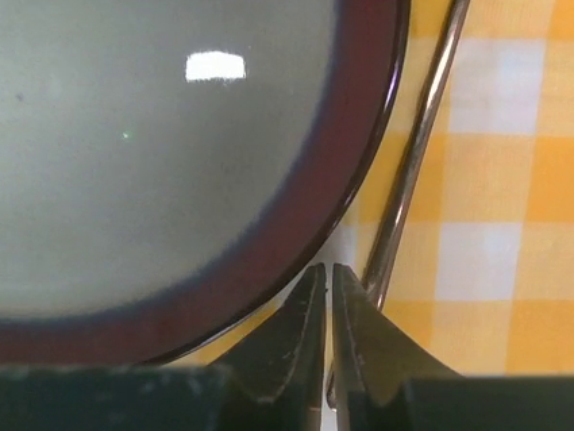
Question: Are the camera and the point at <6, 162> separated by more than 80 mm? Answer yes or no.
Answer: Yes.

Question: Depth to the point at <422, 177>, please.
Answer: Approximately 14.9 cm.

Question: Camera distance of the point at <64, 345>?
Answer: It's 15.3 cm away.

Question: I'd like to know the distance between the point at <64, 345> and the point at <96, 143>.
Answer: That's roughly 5.8 cm.

